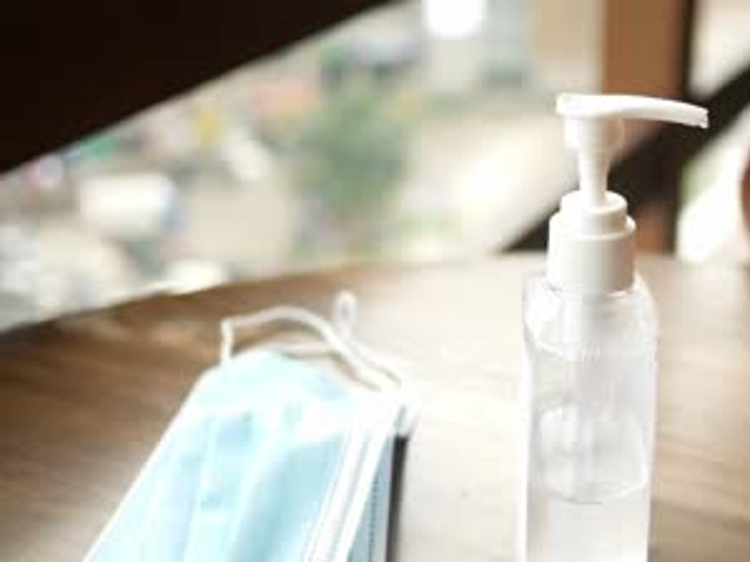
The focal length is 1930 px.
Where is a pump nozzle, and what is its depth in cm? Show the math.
Position in the image: (593, 204)
Edges: (585, 332), (623, 96)
Apparent size = √((623 - 585)² + (332 - 96)²) = 239 px
Actual size ≈ 6.9 cm
Distance from the camera = focal length × actual size / apparent size = 1930 × 6.9 / 239 = 55.7 cm
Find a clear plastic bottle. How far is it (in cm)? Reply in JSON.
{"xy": [588, 387], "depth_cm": 61.0}
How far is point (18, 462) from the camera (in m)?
0.660
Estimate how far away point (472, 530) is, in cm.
64.1
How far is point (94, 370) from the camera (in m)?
0.715
